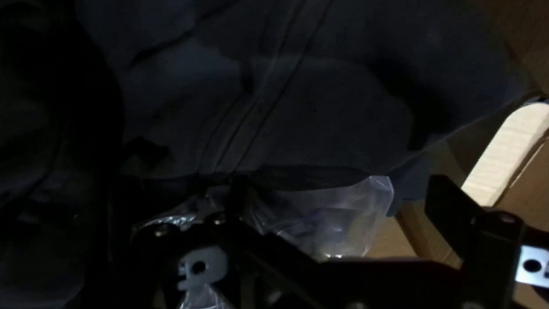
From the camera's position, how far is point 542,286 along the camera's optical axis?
4.48 inches

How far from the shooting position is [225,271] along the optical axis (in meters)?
0.12

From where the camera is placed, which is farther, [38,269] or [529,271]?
[38,269]

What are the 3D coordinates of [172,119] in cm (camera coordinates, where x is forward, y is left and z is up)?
(25.5, 7.9, 2.7)

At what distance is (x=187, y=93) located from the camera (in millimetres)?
249

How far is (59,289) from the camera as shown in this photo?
0.739ft

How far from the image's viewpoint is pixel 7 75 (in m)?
0.20

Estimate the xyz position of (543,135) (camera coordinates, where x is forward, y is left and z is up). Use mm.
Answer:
(210, -175, 12)

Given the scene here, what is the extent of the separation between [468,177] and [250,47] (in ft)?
0.65

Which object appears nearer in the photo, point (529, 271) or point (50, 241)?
point (529, 271)

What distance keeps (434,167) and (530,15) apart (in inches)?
4.90

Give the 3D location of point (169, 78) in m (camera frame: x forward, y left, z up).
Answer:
(0.247, 0.079, 0.057)

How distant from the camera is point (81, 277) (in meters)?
0.24

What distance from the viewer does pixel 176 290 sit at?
0.11m

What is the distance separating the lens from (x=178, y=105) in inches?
9.93

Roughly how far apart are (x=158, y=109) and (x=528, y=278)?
0.800 feet

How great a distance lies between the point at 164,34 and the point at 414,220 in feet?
1.02

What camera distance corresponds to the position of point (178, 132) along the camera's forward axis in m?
0.26

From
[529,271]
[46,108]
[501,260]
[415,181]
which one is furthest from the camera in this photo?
[415,181]

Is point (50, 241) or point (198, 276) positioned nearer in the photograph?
point (198, 276)

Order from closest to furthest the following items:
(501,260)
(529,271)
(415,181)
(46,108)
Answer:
(501,260), (529,271), (46,108), (415,181)

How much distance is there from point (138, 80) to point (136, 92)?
0.034 feet

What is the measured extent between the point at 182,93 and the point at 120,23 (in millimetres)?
64
